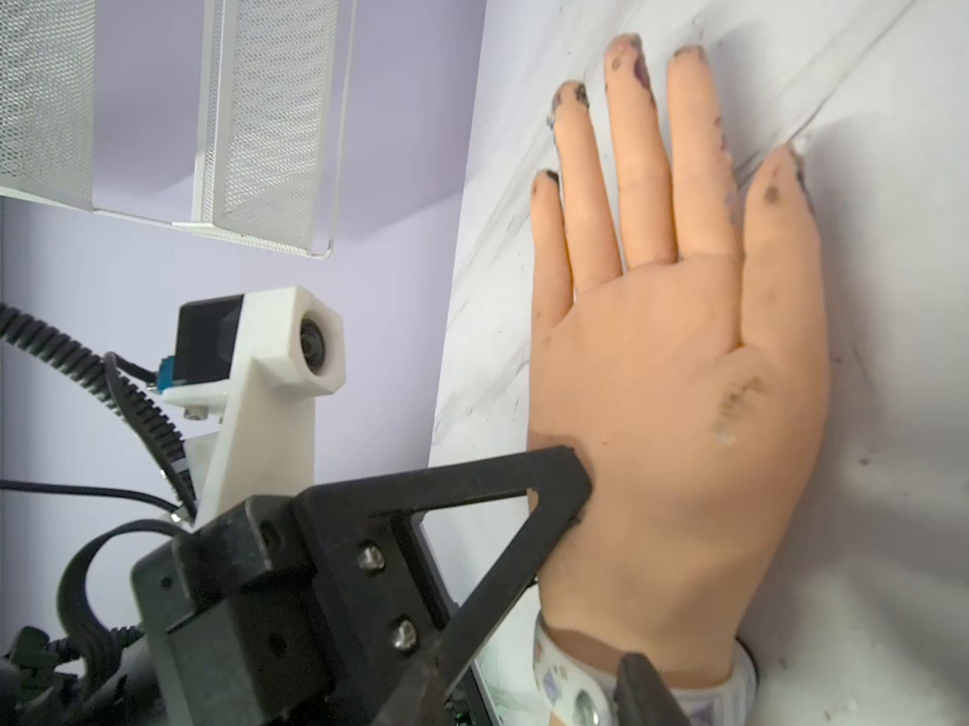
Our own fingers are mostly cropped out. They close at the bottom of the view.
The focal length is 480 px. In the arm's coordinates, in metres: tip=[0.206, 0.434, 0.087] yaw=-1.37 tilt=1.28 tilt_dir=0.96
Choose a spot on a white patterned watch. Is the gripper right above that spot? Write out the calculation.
White patterned watch: pixel (578, 689)
Going straight down, the gripper lands at: (710, 666)
Gap right in the picture: about -0.020 m
Gap up in the picture: about -0.007 m
Picture right, in the arm's axes = (cos(yaw), sin(yaw)) = (cos(-1.37), sin(-1.37)) = (0.199, -0.980)
Picture up, in the arm's axes = (-sin(yaw), cos(yaw)) = (0.980, 0.199)
Move = gap right * picture right + gap up * picture up = -0.020 * (0.199, -0.980) + (-0.007) * (0.980, 0.199) = (-0.011, 0.018) m
New position = tip + move = (0.206, 0.434) + (-0.011, 0.018) = (0.195, 0.452) m
Distance to move = sqrt((-0.011)^2 + 0.018^2) = 0.021 m
Lined up (within 0.02 m)? 0.021 >= 0.02, so no
